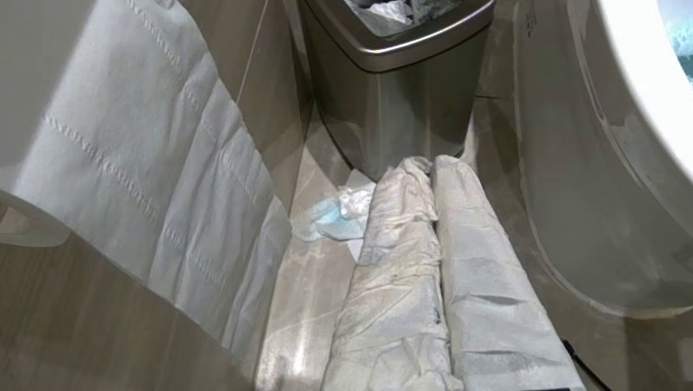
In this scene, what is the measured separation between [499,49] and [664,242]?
594 millimetres

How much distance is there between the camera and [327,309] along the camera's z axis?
0.727m

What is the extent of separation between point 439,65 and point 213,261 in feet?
1.288

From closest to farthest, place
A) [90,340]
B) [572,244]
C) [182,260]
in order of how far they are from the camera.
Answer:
[182,260] < [90,340] < [572,244]

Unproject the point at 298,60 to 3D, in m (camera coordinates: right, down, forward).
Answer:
(-0.066, -0.187, 0.789)

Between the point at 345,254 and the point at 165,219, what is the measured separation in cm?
54.3

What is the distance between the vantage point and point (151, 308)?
426 millimetres

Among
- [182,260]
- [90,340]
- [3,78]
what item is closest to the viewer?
[3,78]

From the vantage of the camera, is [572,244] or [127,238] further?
[572,244]

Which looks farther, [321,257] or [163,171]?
[321,257]

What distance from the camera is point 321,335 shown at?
710mm

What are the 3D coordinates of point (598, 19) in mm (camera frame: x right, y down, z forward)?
(190, -133, 415)

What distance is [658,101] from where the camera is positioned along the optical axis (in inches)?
14.53

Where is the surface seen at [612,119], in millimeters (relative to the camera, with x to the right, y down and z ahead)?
(193, -55, 398)

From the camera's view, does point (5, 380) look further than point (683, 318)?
No

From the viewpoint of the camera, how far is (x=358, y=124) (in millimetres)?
691

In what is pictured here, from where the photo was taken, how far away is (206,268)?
276 mm

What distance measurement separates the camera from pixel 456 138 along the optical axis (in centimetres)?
74.7

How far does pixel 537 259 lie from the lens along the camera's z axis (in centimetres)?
74.2

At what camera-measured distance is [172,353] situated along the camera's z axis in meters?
0.469

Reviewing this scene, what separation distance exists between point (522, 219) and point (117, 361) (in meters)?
0.564

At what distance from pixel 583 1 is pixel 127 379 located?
1.480ft

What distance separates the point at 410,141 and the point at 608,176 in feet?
0.951
